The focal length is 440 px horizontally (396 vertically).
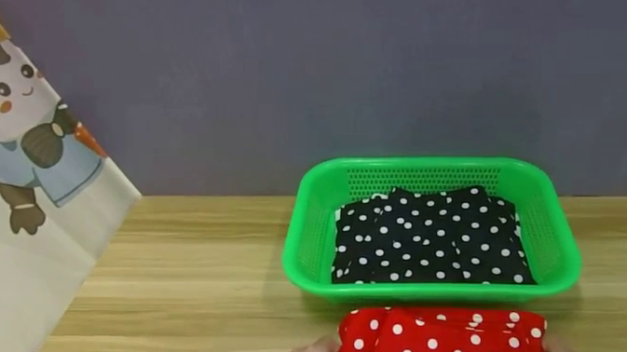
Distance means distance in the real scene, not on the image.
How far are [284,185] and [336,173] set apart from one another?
0.411ft

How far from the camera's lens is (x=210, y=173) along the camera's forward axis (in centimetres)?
76.9

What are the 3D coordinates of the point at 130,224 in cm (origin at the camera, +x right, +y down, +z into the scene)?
(-29.2, 9.1, 77.2)

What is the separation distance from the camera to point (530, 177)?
0.608m

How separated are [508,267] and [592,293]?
0.139 m

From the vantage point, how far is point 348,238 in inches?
24.81

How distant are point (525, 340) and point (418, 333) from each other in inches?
4.77

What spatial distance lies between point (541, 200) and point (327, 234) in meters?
0.327

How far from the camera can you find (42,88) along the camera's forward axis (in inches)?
24.80

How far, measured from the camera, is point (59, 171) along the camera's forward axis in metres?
0.663

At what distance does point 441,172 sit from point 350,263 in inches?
8.69

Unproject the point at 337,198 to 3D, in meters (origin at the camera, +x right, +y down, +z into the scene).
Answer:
(0.041, 0.041, 0.710)

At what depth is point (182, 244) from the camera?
28.37 inches

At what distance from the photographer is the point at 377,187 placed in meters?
0.698

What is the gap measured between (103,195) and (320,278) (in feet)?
1.234

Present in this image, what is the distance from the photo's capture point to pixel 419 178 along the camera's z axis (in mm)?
680

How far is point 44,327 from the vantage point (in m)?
0.637

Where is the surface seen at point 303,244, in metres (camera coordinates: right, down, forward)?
(-0.012, 0.105, 0.605)
